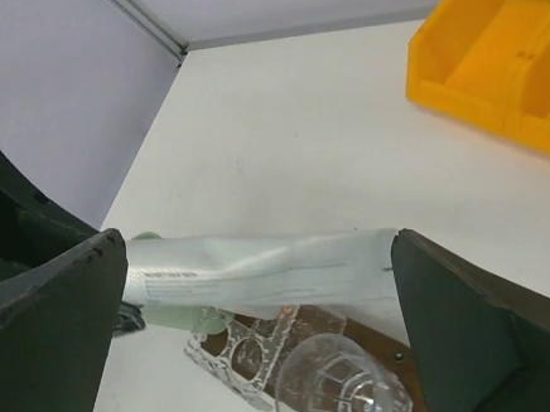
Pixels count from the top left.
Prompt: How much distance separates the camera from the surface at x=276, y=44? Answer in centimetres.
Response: Somewhere near 77.1 centimetres.

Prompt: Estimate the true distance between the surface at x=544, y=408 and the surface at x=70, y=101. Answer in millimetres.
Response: Around 903 millimetres.

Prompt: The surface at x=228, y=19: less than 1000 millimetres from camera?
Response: yes

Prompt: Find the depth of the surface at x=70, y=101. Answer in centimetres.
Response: 85.1 centimetres from the camera.

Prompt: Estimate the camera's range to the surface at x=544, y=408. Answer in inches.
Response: Roughly 2.9 inches.

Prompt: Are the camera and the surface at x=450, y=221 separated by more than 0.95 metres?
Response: no

